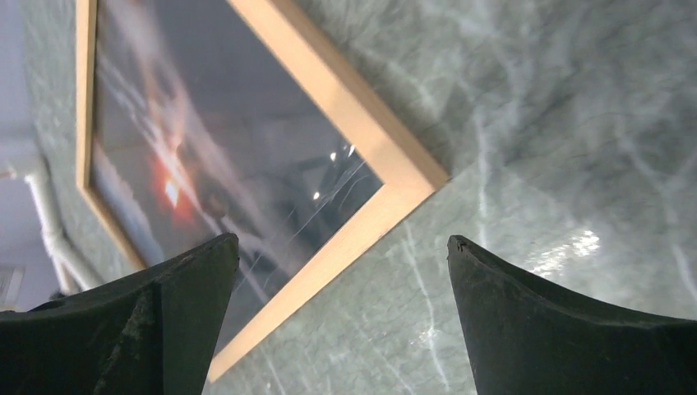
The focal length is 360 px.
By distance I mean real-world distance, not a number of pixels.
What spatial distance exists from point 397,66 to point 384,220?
0.267ft

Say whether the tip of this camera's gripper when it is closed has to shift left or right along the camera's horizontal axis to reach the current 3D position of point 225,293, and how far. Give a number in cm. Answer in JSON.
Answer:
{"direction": "left", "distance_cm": 4.3}

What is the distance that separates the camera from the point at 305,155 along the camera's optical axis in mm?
226

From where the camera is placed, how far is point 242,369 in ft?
1.41

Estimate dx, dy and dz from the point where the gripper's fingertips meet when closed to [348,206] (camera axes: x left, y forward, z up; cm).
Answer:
(-0.2, 6.5, 1.2)

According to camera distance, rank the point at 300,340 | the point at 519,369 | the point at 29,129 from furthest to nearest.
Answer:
the point at 29,129 > the point at 300,340 > the point at 519,369

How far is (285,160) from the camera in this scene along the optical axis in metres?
0.24

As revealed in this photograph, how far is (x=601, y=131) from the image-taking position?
0.14 meters

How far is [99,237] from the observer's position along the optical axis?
0.59 metres

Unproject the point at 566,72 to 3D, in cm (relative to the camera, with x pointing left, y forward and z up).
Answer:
(-8.4, 14.1, 4.9)

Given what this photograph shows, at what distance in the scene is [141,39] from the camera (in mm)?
292

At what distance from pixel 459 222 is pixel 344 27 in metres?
0.12

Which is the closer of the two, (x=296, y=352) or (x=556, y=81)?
(x=556, y=81)

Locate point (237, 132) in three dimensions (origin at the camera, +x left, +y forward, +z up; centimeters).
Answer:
(8.6, 26.1, 4.6)

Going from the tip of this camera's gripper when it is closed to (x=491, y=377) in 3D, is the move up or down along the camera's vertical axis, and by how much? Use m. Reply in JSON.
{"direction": "down", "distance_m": 0.033}

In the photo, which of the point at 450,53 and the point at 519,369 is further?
the point at 450,53

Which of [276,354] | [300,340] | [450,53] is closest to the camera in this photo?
[450,53]

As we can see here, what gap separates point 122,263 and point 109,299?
59.1 cm

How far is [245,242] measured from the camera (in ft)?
1.00

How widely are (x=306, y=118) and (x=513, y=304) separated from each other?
16.3 centimetres

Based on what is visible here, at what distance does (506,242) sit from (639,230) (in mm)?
54

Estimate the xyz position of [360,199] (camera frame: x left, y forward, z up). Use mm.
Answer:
(-3, 206, -2)

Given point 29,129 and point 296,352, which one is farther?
point 29,129

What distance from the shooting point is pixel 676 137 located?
0.13 meters

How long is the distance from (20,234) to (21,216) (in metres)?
0.08

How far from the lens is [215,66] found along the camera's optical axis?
0.809 ft

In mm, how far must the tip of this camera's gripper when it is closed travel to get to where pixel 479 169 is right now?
78
